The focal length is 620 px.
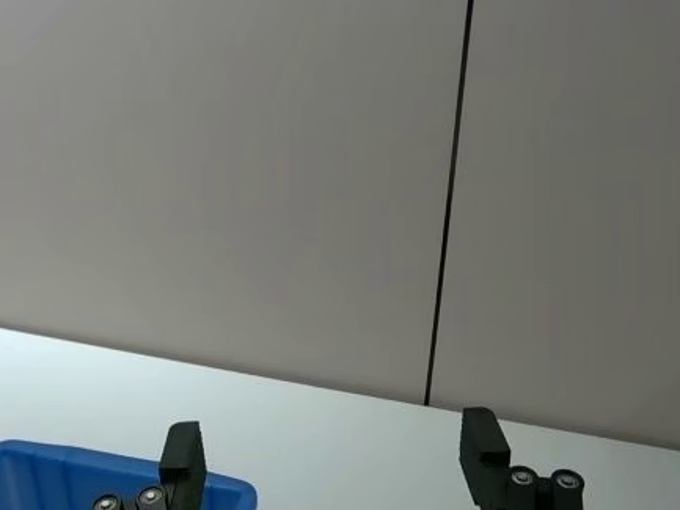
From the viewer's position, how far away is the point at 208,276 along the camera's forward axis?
594 mm

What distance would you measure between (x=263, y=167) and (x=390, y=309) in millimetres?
169

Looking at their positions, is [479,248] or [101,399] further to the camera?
[101,399]

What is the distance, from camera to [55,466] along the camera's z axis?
14.86 inches

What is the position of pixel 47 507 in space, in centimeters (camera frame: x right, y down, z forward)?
(-19.1, 16.6, 39.0)

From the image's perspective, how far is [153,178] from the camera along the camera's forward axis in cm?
57.4

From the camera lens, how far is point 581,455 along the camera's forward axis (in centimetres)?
51.0

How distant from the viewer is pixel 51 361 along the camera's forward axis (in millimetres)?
607

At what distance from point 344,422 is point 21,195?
401 mm

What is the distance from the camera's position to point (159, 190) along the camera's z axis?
0.58m

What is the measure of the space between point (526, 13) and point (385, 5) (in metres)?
0.10

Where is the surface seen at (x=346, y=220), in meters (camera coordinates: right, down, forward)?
(0.005, -0.030, 0.536)

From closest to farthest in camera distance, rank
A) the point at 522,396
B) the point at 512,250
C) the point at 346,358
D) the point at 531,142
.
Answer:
the point at 531,142, the point at 512,250, the point at 522,396, the point at 346,358

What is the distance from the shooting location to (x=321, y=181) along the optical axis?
53.1 cm

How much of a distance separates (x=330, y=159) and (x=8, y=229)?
14.48 inches

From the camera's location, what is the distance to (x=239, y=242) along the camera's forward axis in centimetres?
57.2

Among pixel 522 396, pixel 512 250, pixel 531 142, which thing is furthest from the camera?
pixel 522 396

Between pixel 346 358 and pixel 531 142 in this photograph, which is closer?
pixel 531 142

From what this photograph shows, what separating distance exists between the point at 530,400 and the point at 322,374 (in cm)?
19.1

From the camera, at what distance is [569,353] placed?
1.716ft

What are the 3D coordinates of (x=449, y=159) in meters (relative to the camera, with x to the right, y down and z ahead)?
(0.087, -0.076, 0.496)

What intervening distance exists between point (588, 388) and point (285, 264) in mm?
284
